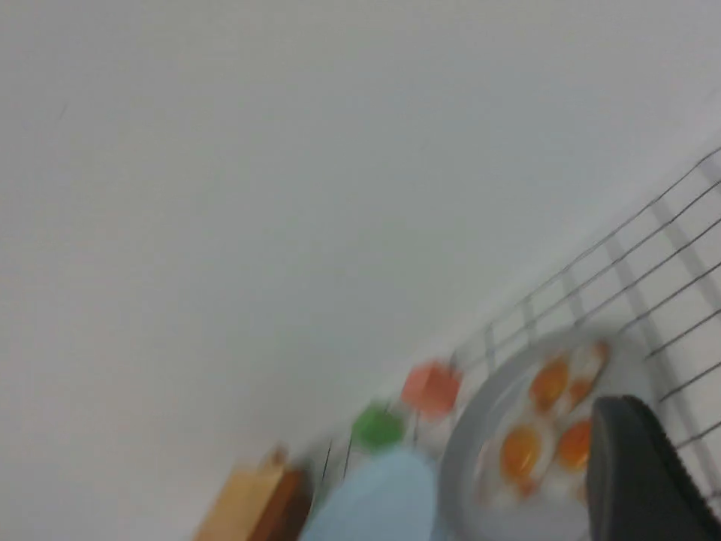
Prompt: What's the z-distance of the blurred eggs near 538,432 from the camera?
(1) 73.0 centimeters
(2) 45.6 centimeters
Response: 2

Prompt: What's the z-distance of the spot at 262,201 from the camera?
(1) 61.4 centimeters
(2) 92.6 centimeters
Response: 1

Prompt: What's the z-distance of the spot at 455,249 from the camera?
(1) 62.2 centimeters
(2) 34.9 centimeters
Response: 1

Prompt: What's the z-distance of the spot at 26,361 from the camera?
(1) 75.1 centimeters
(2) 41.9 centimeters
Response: 1

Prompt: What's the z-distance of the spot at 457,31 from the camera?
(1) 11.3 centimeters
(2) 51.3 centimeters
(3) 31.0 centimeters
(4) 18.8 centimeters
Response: 2

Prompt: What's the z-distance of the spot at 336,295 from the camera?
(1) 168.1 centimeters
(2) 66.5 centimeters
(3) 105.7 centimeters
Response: 2

